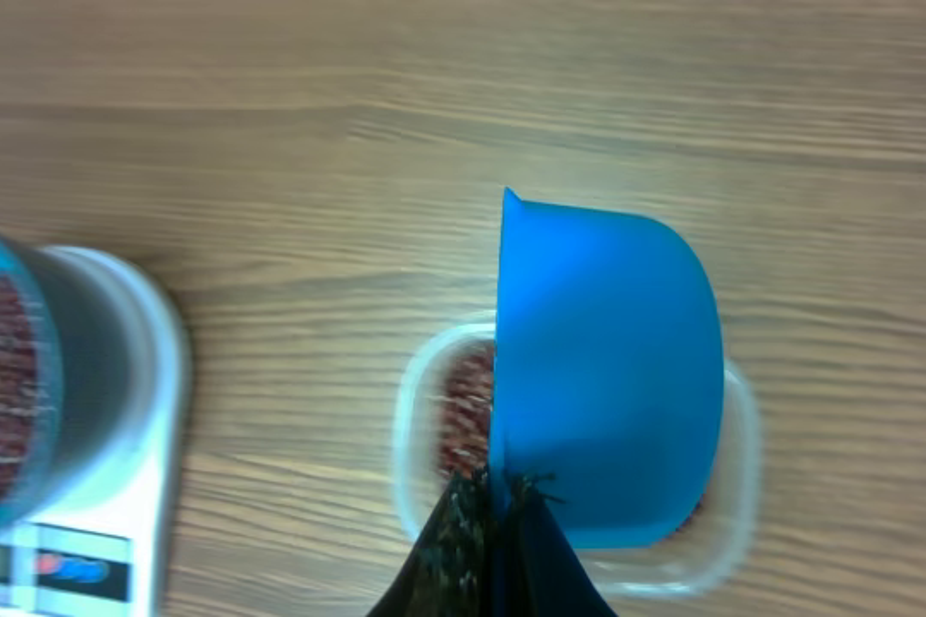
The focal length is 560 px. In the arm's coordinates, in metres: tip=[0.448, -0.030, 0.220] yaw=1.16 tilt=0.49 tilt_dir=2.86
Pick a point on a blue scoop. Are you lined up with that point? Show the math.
Blue scoop: at (607, 324)
Going straight down, the gripper lands at: (534, 390)
Offset right in the picture ≈ 0.019 m
Offset up in the picture ≈ 0.032 m
Picture right, in the arm's axes = (cos(yaw), sin(yaw)) = (cos(1.16), sin(1.16)) = (0.399, 0.917)
Picture up, in the arm's axes = (-sin(yaw), cos(yaw)) = (-0.917, 0.399)
Move = offset right × picture right + offset up × picture up = 0.019 × (0.399, 0.917) + 0.032 × (-0.917, 0.399) = (-0.022, 0.030) m
Target = tip + move = (0.448, -0.030) + (-0.022, 0.030) = (0.426, 0.000) m
Distance to move = √((-0.022)² + 0.030²) = 0.037 m
Lined up (within 0.02 m)? 0.037 ≥ 0.02, so no
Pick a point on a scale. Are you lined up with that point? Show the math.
Scale: at (74, 564)
Going straight down, the gripper lands at: (534, 390)
Offset right in the picture ≈ -0.268 m
Offset up in the picture ≈ -0.105 m
Picture right, in the arm's axes = (cos(yaw), sin(yaw)) = (cos(1.16), sin(1.16)) = (0.399, 0.917)
Picture up, in the arm's axes = (-sin(yaw), cos(yaw)) = (-0.917, 0.399)
Move = offset right × picture right + offset up × picture up = -0.268 × (0.399, 0.917) + (-0.105) × (-0.917, 0.399) = (-0.011, -0.288) m
Target = tip + move = (0.448, -0.030) + (-0.011, -0.288) = (0.437, -0.318) m
Distance to move = √((-0.011)² + (-0.288)²) = 0.288 m
Lined up (within 0.02 m)? 0.288 ≥ 0.02, so no
